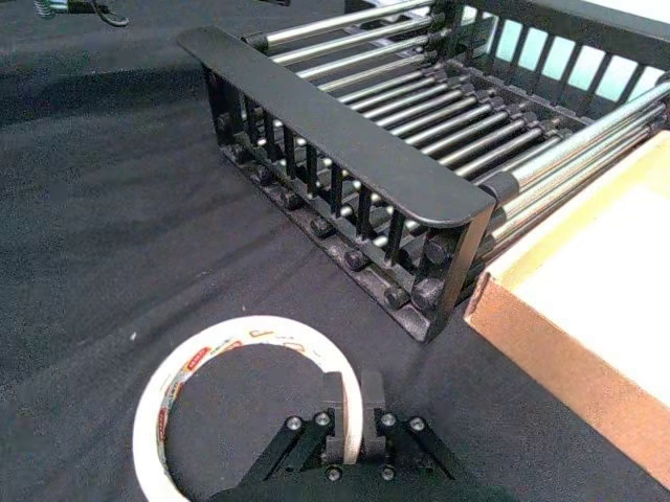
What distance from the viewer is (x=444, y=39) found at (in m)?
0.383

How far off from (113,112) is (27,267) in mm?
182

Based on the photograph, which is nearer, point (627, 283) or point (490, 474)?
point (490, 474)

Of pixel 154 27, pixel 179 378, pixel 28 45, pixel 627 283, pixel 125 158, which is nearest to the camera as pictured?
pixel 179 378

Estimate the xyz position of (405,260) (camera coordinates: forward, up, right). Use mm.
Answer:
(218, -2, 36)

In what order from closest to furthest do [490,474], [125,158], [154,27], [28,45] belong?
[490,474], [125,158], [28,45], [154,27]

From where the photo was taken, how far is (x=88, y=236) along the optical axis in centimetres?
24.9

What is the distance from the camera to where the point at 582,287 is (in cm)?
22.9

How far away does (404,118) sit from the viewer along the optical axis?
33.3 cm

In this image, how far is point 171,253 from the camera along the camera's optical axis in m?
0.241

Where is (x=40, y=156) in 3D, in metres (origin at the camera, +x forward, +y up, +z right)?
(0.307, 0.076, -0.224)

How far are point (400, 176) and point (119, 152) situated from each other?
25.6cm

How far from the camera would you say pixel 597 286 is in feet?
0.753

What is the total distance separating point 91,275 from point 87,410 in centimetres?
8.2

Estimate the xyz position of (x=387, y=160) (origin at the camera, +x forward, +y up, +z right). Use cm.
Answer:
(15.5, 3.6, 1.9)

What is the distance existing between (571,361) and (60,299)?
248 millimetres

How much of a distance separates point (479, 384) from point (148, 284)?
0.585 ft

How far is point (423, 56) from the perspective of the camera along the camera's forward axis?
379mm

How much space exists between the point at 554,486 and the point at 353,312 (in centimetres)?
11.3

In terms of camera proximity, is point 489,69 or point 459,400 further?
point 489,69

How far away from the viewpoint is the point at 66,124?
339 mm

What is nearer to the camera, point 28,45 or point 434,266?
point 434,266

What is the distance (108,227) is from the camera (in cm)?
25.5
